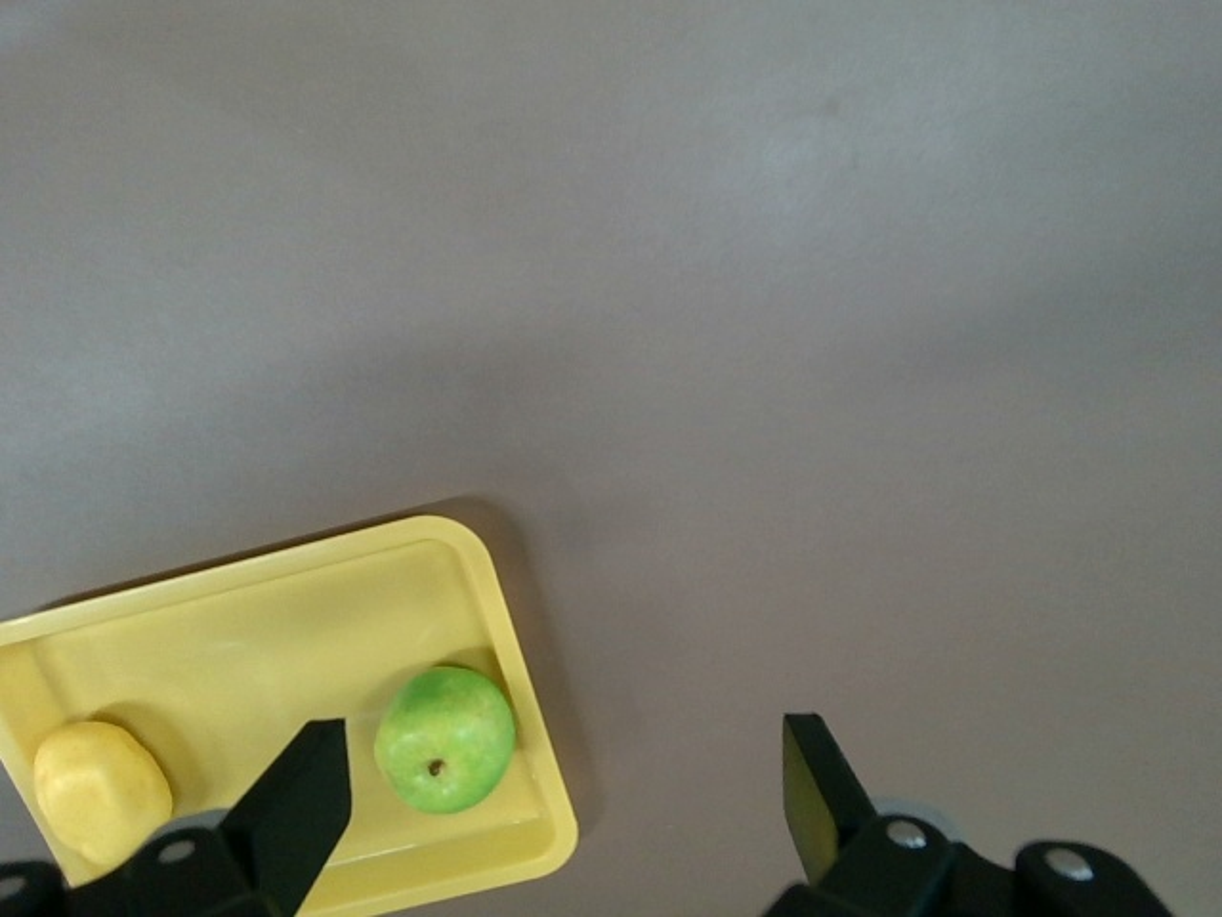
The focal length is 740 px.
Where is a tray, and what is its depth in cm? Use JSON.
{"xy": [249, 631], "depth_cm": 46.7}
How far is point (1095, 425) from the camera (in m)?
0.448
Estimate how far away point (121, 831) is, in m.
0.448
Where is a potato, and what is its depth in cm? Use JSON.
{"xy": [100, 784], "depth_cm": 44.2}
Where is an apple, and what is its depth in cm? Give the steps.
Position in the image: (445, 738)
Edge pixels: (405, 803), (488, 679)
Size in the image = sqrt((488 - 405)**2 + (803 - 679)**2) = 149 px
True size ~ 8.3 cm
Depth = focal length * true size / size in the image = 740 * 8.3 / 149 = 41.2 cm
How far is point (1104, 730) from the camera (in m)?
0.504
